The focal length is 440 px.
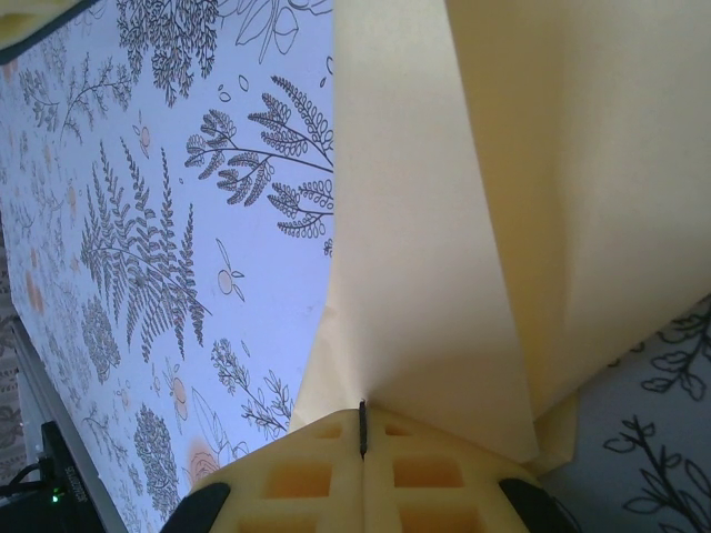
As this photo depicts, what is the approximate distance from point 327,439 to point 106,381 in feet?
0.755

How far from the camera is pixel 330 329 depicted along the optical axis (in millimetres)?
99

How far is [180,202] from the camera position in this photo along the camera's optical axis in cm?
15.0

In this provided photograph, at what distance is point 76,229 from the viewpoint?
0.257 m

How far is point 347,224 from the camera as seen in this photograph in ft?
0.288

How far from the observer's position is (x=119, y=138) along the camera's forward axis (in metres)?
0.184

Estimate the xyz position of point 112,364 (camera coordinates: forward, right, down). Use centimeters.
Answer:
(23.9, -13.7, 5.5)

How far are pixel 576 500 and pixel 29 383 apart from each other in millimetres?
620

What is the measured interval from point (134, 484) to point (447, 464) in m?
0.239

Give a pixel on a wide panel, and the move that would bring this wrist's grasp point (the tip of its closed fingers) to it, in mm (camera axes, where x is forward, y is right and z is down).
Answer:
(444, 244), offset (-21, 13, -39)

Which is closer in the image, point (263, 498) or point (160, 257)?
point (263, 498)

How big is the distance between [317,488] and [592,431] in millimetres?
44

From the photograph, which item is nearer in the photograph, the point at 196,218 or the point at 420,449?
the point at 420,449

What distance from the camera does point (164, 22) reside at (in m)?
0.141

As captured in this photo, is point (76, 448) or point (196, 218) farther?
point (76, 448)

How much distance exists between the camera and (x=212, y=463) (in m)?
0.160

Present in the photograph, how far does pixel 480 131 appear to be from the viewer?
0.066 meters

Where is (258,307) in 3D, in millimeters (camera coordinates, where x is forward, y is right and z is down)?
(123, -28, 12)
